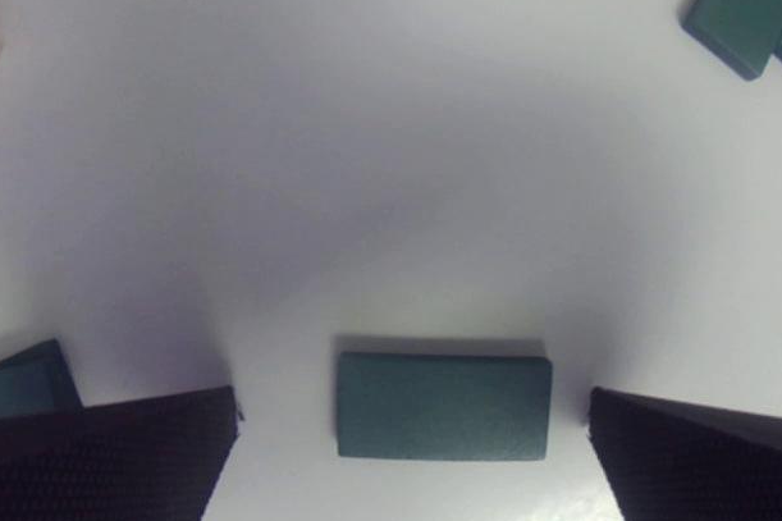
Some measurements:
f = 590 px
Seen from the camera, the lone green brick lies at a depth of 113 mm.
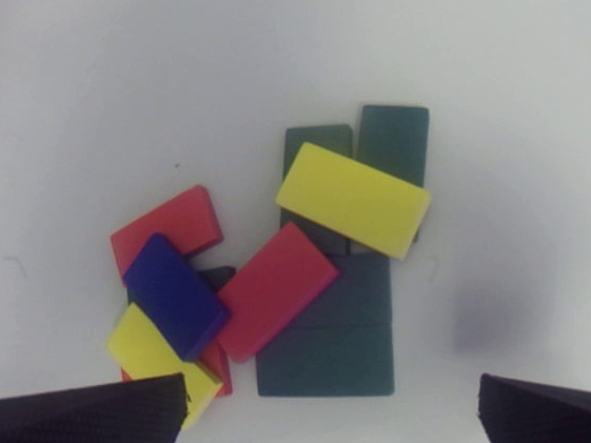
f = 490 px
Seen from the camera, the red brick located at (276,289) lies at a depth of 140 mm.
